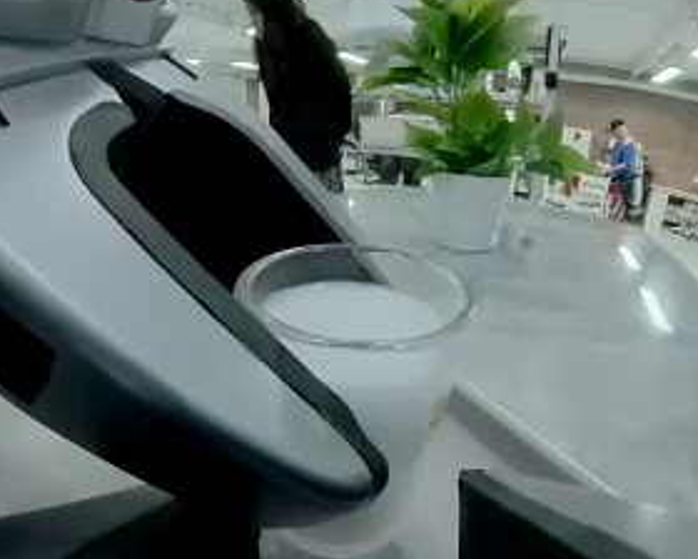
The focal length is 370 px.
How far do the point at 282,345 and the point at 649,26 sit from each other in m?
5.280

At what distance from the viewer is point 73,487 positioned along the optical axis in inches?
5.16

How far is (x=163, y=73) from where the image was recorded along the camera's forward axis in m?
0.111

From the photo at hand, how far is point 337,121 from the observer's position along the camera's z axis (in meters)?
1.552

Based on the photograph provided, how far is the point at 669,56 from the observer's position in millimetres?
3539

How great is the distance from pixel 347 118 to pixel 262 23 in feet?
1.740

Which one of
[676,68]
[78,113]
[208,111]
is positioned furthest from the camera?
[676,68]

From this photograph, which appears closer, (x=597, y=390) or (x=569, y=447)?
(x=569, y=447)

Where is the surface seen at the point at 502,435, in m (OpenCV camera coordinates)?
(0.074, 0.075, 0.166)

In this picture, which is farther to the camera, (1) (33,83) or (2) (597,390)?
(2) (597,390)

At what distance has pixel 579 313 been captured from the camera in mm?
321

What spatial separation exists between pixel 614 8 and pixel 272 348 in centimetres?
486.1

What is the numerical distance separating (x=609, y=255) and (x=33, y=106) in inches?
24.38

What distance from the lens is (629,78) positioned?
14.156 feet

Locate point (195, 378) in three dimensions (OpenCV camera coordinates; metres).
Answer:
(-0.027, 0.017, 0.062)

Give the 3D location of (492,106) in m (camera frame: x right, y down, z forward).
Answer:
(0.166, -0.202, 0.400)

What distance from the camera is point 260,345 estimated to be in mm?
78

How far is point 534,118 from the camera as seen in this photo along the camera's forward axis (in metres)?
0.404

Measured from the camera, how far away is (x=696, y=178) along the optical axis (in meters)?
4.124

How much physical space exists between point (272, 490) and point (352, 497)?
0.059 feet

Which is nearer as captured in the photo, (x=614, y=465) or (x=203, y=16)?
(x=614, y=465)

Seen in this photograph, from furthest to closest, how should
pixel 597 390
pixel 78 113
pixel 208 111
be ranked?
pixel 597 390, pixel 208 111, pixel 78 113

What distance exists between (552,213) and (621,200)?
4.987 m
